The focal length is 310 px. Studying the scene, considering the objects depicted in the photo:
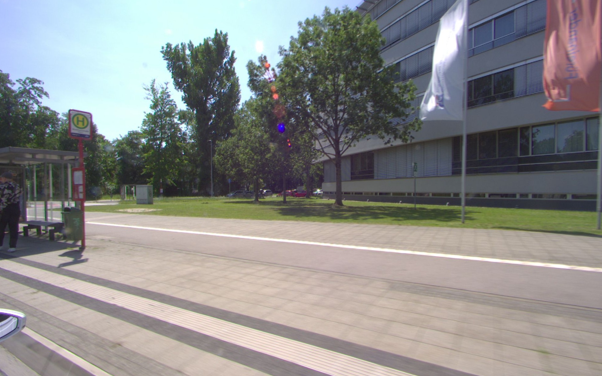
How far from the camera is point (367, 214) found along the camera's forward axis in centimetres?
1375

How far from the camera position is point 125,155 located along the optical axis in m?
65.9

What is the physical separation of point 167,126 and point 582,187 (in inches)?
2356

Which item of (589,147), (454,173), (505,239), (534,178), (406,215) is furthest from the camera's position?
(454,173)

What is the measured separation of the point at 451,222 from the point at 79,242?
11.1 meters

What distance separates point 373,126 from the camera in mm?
17416

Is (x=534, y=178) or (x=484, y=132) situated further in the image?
(x=484, y=132)

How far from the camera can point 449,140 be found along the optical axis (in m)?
22.5

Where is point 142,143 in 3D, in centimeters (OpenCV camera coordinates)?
(-3546, -950, 6971)

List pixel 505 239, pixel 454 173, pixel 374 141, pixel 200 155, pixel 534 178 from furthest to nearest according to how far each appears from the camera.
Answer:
pixel 200 155 > pixel 374 141 > pixel 454 173 > pixel 534 178 > pixel 505 239

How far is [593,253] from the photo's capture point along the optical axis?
5633 millimetres

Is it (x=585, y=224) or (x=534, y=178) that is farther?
(x=534, y=178)

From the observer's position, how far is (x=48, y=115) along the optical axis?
50.3 meters

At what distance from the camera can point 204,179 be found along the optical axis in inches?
2586

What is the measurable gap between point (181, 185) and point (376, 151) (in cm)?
5846

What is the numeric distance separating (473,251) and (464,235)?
190 centimetres

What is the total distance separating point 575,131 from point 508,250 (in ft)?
51.6

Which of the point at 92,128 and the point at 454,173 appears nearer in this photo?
the point at 92,128

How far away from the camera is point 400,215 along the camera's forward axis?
13.0 meters

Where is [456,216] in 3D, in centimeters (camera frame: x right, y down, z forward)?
(621, 112, 1242)

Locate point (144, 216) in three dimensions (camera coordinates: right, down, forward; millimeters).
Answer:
(-7317, 1310, 14555)

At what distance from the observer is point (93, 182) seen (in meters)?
51.6

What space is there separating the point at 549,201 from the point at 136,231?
20582 millimetres
